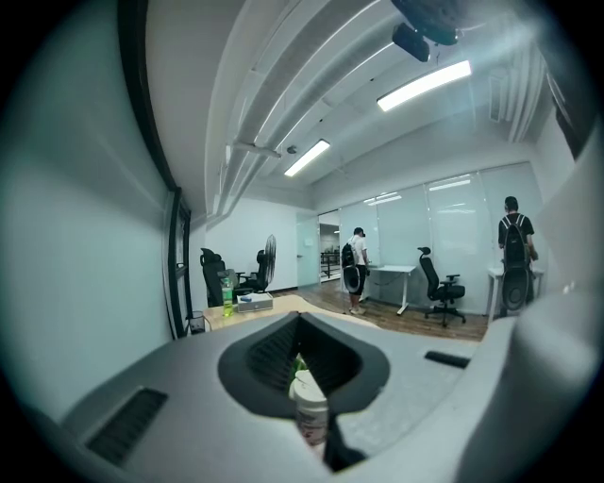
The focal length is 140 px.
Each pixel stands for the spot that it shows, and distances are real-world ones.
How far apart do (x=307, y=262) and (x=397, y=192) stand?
2738 millimetres

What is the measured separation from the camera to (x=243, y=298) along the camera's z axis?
33.82 inches

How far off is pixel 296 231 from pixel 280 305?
9.526 feet

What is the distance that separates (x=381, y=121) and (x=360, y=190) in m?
1.50

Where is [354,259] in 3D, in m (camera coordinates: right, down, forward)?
(0.895, 0.307, 2.291)

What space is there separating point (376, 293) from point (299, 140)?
3.31 m

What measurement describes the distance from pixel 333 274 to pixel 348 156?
356.6 centimetres

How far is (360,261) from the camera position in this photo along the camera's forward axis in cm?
227.9

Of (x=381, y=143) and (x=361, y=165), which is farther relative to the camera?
(x=361, y=165)

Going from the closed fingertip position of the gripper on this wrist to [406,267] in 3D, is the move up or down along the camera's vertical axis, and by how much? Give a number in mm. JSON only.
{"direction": "down", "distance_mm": 392}

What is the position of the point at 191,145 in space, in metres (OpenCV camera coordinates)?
(-0.636, -0.557, 0.608)

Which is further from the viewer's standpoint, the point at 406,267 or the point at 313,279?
the point at 313,279

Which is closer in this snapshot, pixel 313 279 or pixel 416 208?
pixel 416 208

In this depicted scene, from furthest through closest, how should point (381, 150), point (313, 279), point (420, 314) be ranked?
point (313, 279)
point (381, 150)
point (420, 314)

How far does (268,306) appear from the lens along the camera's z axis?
912 mm

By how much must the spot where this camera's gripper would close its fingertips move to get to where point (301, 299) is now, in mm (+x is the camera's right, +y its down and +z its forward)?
(-4, 439, 1047)

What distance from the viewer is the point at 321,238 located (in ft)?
13.92

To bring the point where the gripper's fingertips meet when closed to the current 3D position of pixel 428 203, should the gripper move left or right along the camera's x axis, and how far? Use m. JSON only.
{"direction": "right", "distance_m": 2.171}

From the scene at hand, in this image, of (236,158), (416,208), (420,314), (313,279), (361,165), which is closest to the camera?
(236,158)

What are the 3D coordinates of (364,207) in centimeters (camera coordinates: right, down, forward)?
(140.8, -76.6, 294.2)

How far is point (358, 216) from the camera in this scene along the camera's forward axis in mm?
3083

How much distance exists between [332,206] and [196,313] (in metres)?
3.71

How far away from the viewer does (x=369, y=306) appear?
2.39m

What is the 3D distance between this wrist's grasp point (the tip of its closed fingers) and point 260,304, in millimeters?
898

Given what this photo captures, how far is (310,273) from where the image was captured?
390.7 centimetres

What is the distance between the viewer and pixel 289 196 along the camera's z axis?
3806 mm

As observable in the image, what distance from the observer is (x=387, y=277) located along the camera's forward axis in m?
2.46
